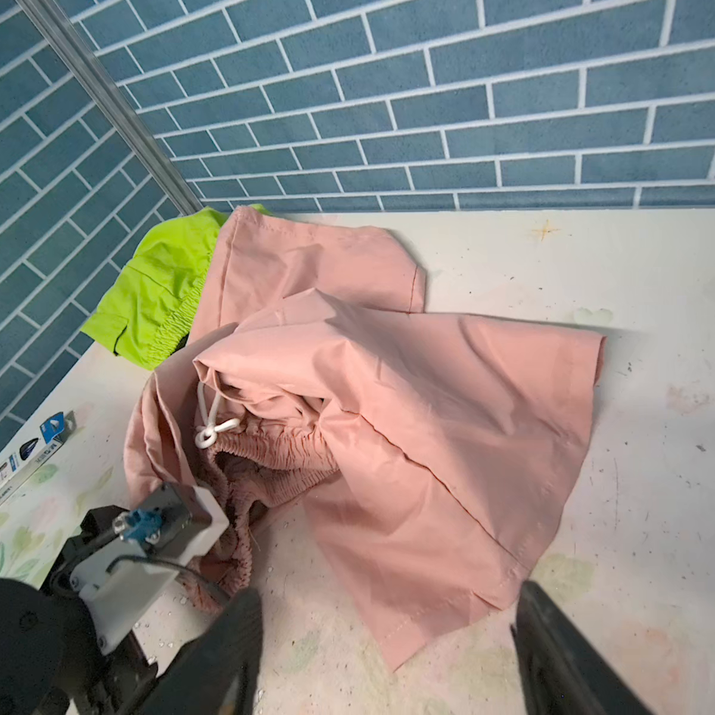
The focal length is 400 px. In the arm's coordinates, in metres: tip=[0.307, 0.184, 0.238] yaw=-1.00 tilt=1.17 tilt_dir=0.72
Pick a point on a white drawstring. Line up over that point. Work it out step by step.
White drawstring: pixel (211, 423)
Going straight down, the gripper lands at: (495, 676)
Offset right in the image ≈ -0.188 m
Offset up in the image ≈ 0.159 m
Image right, in the arm's axes = (cos(yaw), sin(yaw)) = (cos(-1.00), sin(-1.00)) = (0.540, -0.841)
Image up, in the arm's axes = (-sin(yaw), cos(yaw)) = (0.841, 0.540)
Move = offset right × image right + offset up × image up = -0.188 × (0.540, -0.841) + 0.159 × (0.841, 0.540) = (0.032, 0.244) m
New position = tip + move = (0.307, 0.184) + (0.032, 0.244) = (0.339, 0.428) m
Distance to move = √(0.032² + 0.244²) = 0.246 m
Already lined up (within 0.02 m)? 0.246 ≥ 0.02, so no
